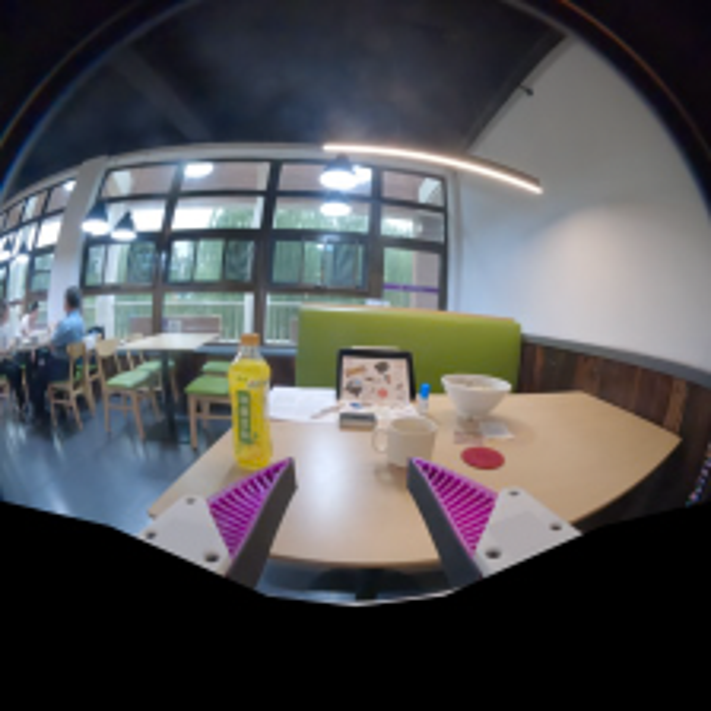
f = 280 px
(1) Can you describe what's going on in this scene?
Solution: A gripper with two purple-ribbed fingers reaches toward a wooden table in what looks like a café or canteen. The table holds a yellow drink bottle, a mug, a bowl, some papers and a few other small items, with a green bench behind it. Further back on the left, people are sitting near large windows with greenery outside.
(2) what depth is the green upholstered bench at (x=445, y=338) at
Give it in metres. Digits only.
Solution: 1.52
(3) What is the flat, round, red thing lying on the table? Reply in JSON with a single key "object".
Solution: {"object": "coaster"}
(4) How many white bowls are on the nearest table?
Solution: Just one
